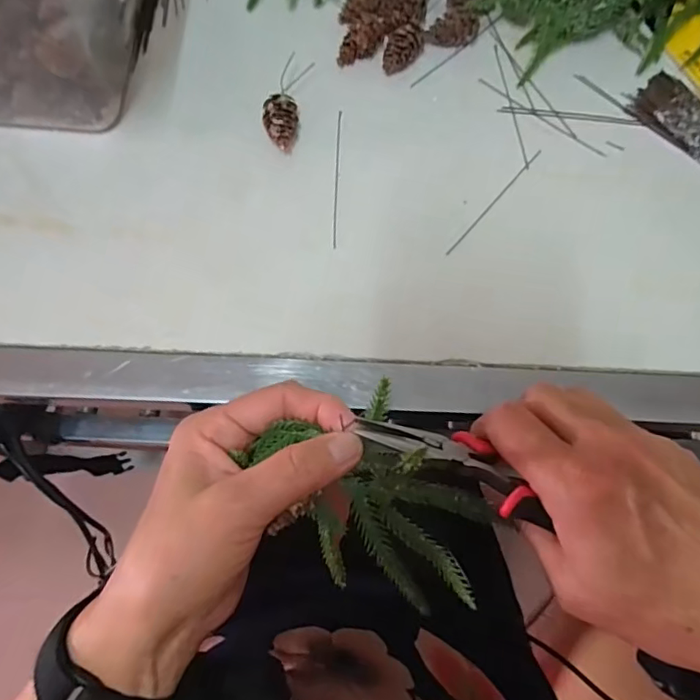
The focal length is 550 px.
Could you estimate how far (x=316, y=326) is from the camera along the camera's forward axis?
1.094 ft

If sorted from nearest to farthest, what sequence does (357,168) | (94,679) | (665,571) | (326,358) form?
(665,571) < (94,679) < (326,358) < (357,168)

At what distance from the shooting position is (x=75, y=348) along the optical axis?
1.069 ft

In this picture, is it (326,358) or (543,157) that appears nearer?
(326,358)

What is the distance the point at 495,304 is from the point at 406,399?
80mm

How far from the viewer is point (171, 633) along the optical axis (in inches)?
8.80

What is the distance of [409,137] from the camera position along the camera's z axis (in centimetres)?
36.7

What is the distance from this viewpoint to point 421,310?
336 mm

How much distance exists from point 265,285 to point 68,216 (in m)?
0.139

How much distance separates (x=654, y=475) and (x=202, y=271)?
0.893ft

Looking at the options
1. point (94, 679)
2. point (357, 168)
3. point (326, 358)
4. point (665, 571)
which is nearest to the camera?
point (665, 571)

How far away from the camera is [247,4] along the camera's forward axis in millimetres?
394

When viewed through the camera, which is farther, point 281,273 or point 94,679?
point 281,273

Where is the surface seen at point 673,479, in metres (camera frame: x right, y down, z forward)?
(0.123, 0.050, 0.211)

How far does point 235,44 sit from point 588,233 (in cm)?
27.3

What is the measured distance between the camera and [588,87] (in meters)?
0.380

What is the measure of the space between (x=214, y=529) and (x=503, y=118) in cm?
31.6

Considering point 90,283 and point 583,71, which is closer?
point 90,283

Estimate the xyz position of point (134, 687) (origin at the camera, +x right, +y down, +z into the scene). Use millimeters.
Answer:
(-89, 139, 227)

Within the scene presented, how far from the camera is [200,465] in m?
0.234

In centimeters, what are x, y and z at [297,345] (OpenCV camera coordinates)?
(-3.1, -0.3, 32.9)

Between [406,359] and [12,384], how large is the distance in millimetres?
230

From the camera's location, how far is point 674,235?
352mm
